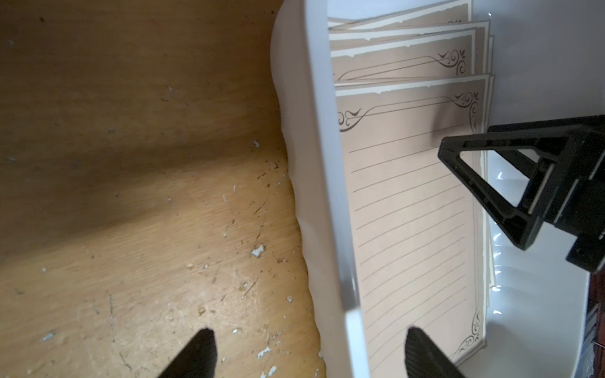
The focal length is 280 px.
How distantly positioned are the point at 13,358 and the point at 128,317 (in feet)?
0.130

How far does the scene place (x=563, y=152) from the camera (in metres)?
0.153

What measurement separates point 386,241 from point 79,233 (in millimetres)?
176

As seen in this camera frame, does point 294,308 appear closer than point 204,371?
No

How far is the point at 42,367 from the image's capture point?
0.388 feet

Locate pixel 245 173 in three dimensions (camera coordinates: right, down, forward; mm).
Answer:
(-30, -8, 148)

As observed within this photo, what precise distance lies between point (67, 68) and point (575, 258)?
0.847 ft

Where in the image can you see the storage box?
(320, 154)

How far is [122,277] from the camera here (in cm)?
12.8

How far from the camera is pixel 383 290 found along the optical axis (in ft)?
0.685

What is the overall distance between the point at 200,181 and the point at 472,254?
0.251m

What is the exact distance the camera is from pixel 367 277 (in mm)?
198

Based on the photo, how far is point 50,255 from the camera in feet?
0.373

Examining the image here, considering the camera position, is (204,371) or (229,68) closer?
(204,371)

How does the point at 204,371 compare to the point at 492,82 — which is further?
the point at 492,82

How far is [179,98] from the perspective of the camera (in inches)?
5.02

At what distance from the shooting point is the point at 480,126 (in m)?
0.237

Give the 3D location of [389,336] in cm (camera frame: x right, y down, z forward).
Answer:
(6.8, 10.8, 22.1)
